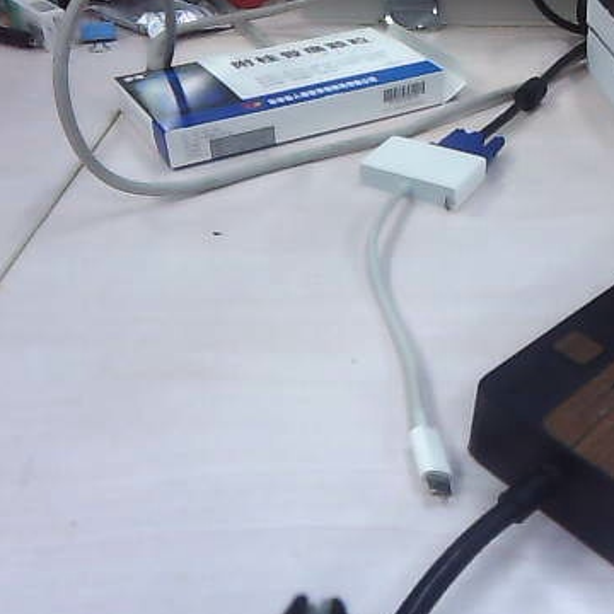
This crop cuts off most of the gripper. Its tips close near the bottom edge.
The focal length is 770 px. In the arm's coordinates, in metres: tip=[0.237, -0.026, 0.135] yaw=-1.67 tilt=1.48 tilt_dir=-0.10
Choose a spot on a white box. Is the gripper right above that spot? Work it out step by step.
White box: at (254, 98)
Spot straight below the gripper: below the image
Gap right in the image ≈ -0.079 m
Gap up in the image ≈ 0.390 m
Image right, in the arm's axes = (cos(yaw), sin(yaw)) = (cos(-1.67), sin(-1.67)) = (-0.099, -0.995)
Image up, in the arm's axes = (-sin(yaw), cos(yaw)) = (0.995, -0.099)
Move = gap right * image right + gap up * image up = -0.079 * (-0.099, -0.995) + 0.390 * (0.995, -0.099) = (0.396, 0.040) m
Goal = tip + move = (0.237, -0.026) + (0.396, 0.040) = (0.633, 0.014) m
Length of the move = sqrt(0.396^2 + 0.040^2) = 0.398 m
Lined up (within 0.02 m)? 0.398 >= 0.02, so no
